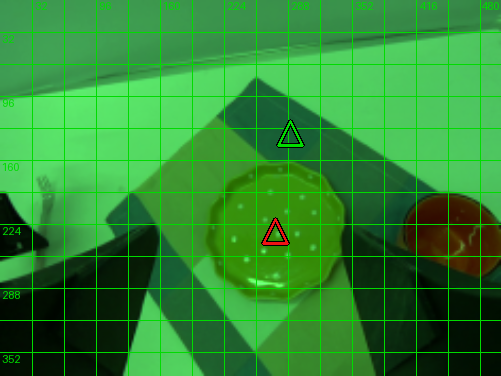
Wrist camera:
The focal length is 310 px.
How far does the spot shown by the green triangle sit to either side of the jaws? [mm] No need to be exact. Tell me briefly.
Estimate: 65 mm right.
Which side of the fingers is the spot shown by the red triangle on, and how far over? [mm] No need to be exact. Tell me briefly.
Should be 38 mm right.
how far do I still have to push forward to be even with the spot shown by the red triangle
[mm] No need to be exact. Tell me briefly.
Still 151 mm.
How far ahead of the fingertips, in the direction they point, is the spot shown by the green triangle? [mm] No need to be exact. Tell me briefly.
304 mm from the fingertips.
